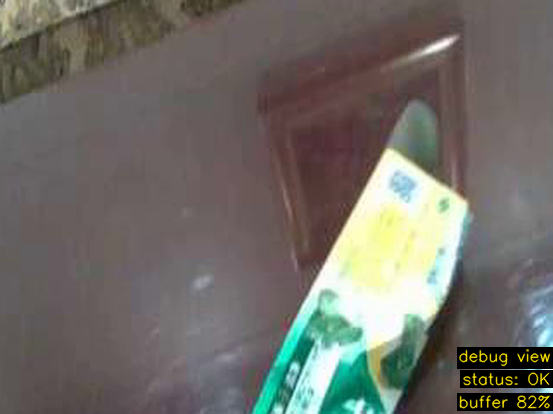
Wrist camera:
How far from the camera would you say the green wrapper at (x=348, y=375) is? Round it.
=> roughly 10 inches
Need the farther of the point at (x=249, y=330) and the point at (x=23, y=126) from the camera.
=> the point at (x=23, y=126)
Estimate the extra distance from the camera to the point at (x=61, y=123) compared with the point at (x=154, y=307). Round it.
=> roughly 7 inches
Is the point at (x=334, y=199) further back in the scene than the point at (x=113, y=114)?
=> nope
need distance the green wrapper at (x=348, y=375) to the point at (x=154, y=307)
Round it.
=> roughly 6 inches
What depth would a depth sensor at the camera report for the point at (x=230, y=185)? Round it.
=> roughly 17 inches
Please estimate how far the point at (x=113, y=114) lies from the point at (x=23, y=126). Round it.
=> roughly 4 inches
